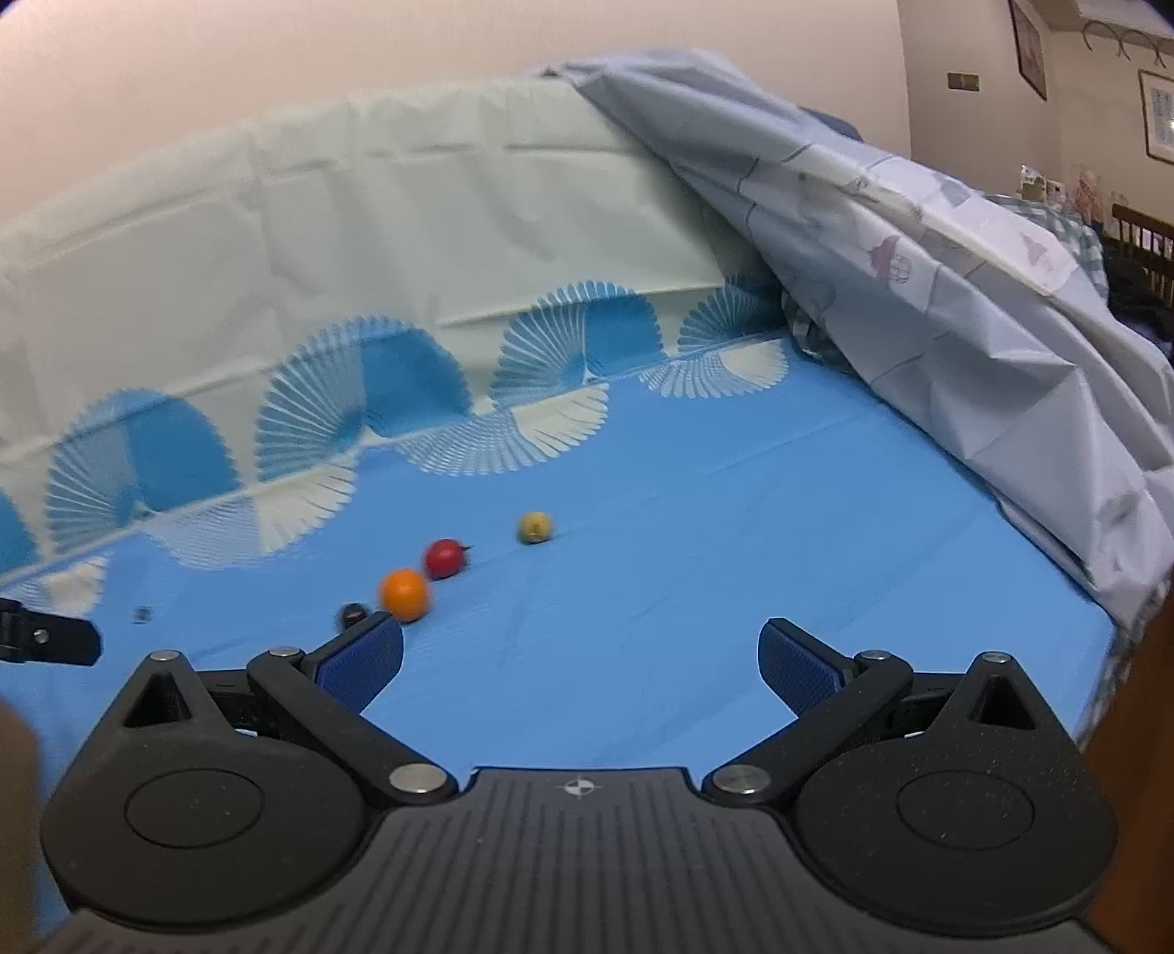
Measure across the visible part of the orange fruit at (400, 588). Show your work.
Actual span ~ 3.9 cm
Edges: (387, 575), (424, 613)
Span in the image = sqrt((424 - 387)**2 + (613 - 575)**2) = 53 px
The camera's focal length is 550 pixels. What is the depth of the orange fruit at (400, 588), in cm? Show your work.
Depth = focal length * actual span / span in the image = 550 * 3.9 / 53 = 40.5 cm
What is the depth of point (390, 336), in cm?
58.7
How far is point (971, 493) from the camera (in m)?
0.449
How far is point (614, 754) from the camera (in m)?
0.281
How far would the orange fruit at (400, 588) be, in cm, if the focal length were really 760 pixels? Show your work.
Depth = focal length * actual span / span in the image = 760 * 3.9 / 53 = 55.9 cm
